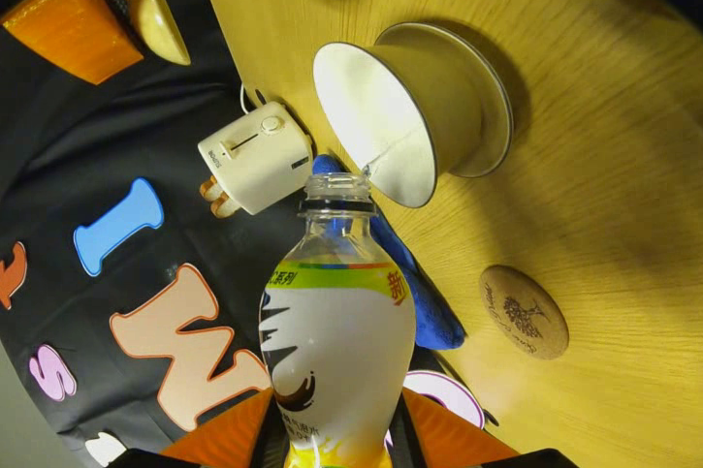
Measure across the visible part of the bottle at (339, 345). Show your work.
Real size: about 5.1 cm
Opposite edges: (261, 345), (413, 345)
Apparent size = 413 - 261 = 152 px
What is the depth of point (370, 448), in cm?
10.4
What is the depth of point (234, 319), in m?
0.632
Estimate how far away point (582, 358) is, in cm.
15.4
